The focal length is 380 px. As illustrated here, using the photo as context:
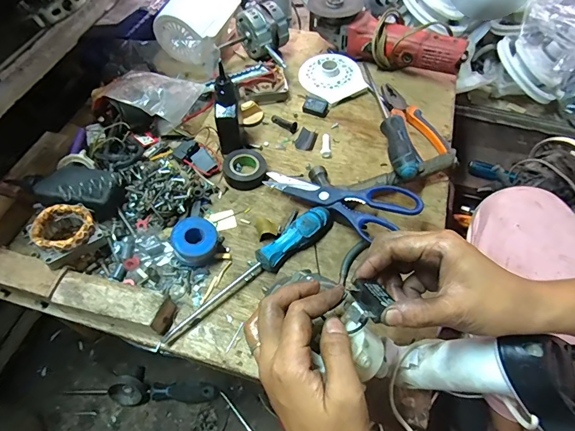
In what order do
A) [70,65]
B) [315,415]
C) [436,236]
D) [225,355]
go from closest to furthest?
[315,415] < [436,236] < [225,355] < [70,65]

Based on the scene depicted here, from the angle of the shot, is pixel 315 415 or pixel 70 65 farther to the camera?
pixel 70 65

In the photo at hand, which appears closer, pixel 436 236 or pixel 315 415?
pixel 315 415

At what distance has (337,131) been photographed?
61.2 cm

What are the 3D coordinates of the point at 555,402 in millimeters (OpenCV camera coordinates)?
(202, 141, 286)

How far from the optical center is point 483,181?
0.827 meters

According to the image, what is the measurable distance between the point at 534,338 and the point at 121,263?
0.434m

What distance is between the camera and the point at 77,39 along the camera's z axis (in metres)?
0.667

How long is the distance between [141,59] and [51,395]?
62.0 centimetres

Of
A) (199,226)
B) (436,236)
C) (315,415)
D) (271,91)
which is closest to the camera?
(315,415)

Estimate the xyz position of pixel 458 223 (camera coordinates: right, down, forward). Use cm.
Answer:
(36.0, 1.8, 80.1)

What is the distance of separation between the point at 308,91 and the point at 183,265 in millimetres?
369

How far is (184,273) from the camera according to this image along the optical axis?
47.3cm

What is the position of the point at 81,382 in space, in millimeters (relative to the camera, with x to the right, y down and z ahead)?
(-385, 311, 711)

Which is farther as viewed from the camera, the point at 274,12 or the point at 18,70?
the point at 274,12

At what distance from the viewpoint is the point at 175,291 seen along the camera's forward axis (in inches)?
18.15

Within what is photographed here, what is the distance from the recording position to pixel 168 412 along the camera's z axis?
26.96 inches

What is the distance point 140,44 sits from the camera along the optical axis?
2.037ft

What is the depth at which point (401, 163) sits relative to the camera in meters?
0.502

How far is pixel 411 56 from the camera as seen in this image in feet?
2.109

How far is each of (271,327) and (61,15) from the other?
1.924 ft

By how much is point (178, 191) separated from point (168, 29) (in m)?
0.349

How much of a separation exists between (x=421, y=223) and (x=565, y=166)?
37.1 cm
